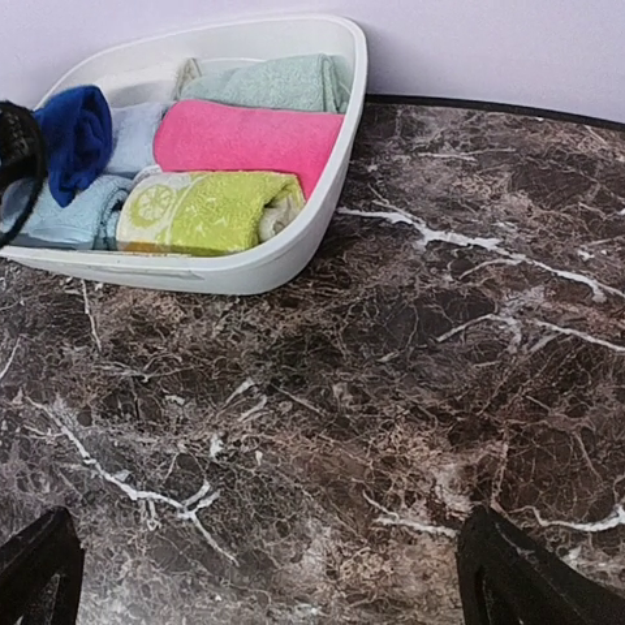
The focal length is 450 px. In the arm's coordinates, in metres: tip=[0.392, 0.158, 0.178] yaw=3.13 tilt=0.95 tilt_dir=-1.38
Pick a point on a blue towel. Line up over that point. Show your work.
Blue towel: pixel (76, 120)
Where the gripper would land: (347, 529)
Error right in the picture ≈ -0.173 m
Error up in the picture ≈ 0.283 m
Picture right, in the arm's axes = (cos(yaw), sin(yaw)) = (cos(3.13), sin(3.13)) = (-1.000, 0.012)
Picture up, in the arm's axes = (-sin(yaw), cos(yaw)) = (-0.012, -1.000)
Move = error right * picture right + error up * picture up = -0.173 * (-1.000, 0.012) + 0.283 * (-0.012, -1.000) = (0.170, -0.285) m
New position = tip + move = (0.392, 0.158) + (0.170, -0.285) = (0.562, -0.127) m
Length of the move = sqrt(0.170^2 + (-0.285)^2) = 0.332 m
Lined up before the move (within 0.02 m)? 0.332 >= 0.02, so no
